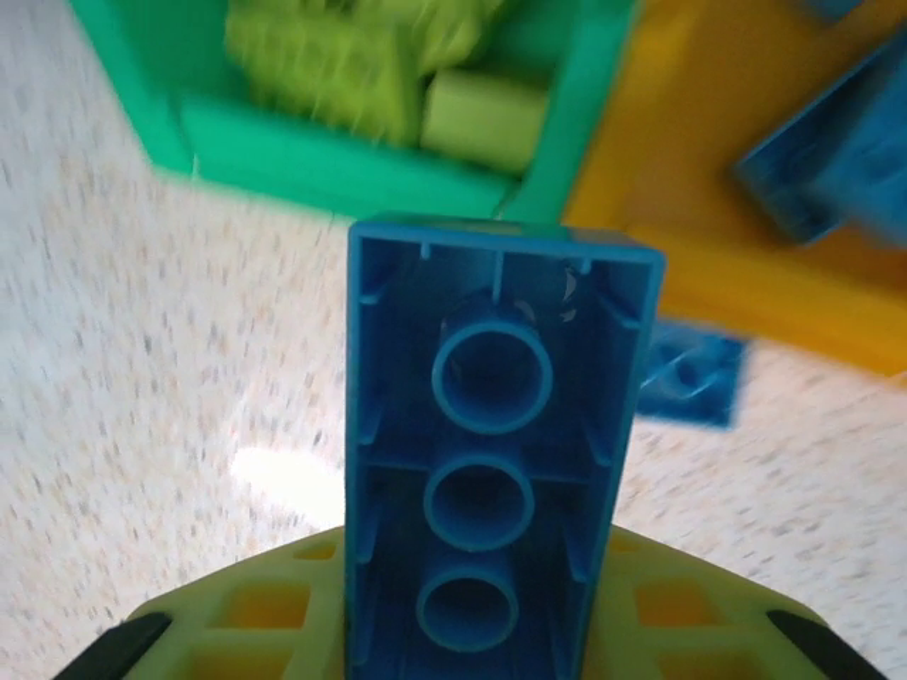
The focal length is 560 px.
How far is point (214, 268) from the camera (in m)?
0.200
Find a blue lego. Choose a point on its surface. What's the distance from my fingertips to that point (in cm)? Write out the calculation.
Where the fingertips would meet: pixel (463, 551), depth ~ 9.3 cm
Blue lego: pixel (496, 350), depth ~ 7.6 cm
Forward = object depth - fingertip depth = 7.6 - 9.3 = -1.7 cm
Right of the fingertips ~ 0.4 cm
Down from the fingertips ~ -3.4 cm
Distance = sqrt(forward**2 + right**2 + down**2) = sqrt((-1.7)**2 + 0.4**2 + (-3.4)**2) = 3.8 cm
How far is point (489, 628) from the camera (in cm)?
7.5
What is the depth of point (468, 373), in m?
0.078
